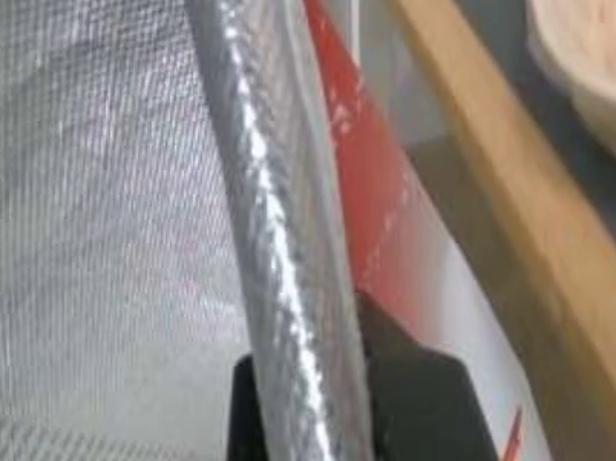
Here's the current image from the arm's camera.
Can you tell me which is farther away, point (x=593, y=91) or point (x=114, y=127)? Point (x=593, y=91) is further away.
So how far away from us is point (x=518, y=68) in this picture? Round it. 45 cm from the camera.
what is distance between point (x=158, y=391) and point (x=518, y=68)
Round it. approx 33 cm
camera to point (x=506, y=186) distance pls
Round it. 39 cm from the camera.
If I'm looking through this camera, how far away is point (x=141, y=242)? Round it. The depth is 18 cm.
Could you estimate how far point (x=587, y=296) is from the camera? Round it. 34 cm from the camera.
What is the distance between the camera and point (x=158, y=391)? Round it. It's roughly 19 cm from the lens.
